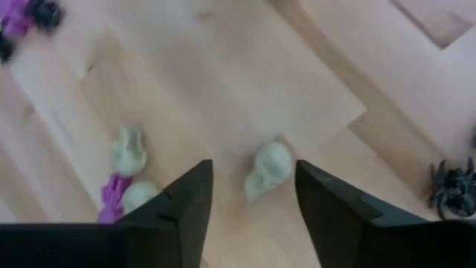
[request] If the image were flipped only top to bottom, which side of the black spider seen at (454, 194) would the tiny purple plastic skeleton seen at (111, 213) be on, right or left?
[reply] left
[request] Which side, left or right, should the arm veer to deliberately nudge the tiny purple plastic skeleton seen at (111, 213)?
[reply] left
